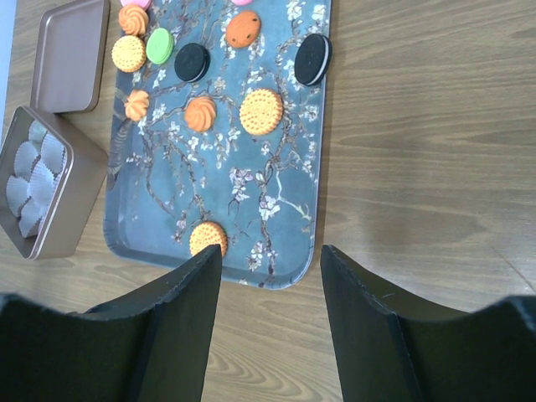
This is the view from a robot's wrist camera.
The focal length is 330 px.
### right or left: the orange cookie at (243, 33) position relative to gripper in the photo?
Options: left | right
left

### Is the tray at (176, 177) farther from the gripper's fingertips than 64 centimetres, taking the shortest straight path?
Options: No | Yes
No

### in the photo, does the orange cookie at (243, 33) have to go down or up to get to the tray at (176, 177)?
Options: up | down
down

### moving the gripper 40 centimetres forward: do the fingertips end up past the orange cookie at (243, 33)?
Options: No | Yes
Yes

